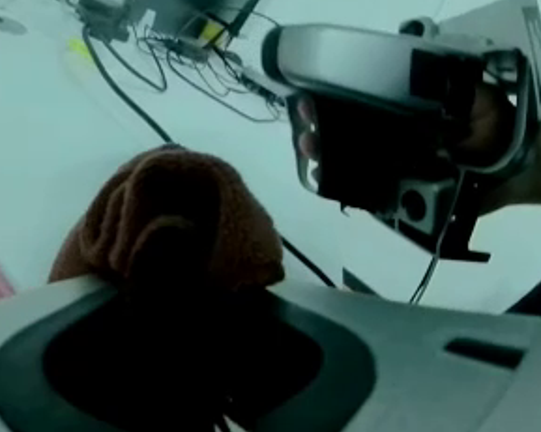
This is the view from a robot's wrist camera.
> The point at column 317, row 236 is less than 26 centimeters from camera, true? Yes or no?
No
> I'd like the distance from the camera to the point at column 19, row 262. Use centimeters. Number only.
9.7
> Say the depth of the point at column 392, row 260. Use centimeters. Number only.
172.5
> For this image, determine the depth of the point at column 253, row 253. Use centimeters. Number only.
9.6
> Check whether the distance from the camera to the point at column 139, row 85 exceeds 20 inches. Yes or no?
No
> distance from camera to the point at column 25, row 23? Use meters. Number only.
0.215
